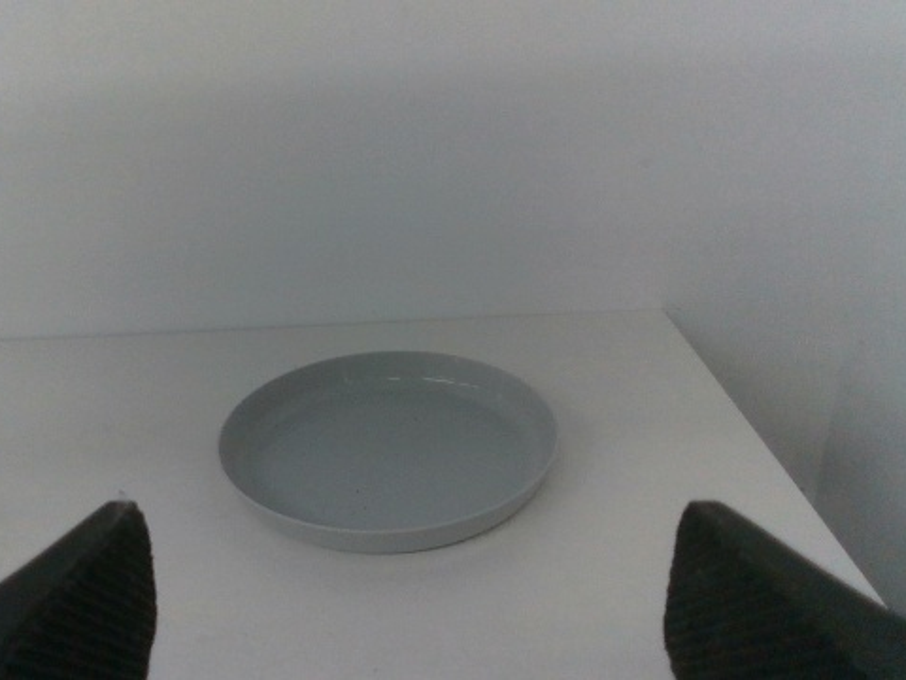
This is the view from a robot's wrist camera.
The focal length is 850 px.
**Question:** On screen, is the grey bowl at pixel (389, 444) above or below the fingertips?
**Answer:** above

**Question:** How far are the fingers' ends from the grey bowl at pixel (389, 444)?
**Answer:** roughly 37.5 centimeters

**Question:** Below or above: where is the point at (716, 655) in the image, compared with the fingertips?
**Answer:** below

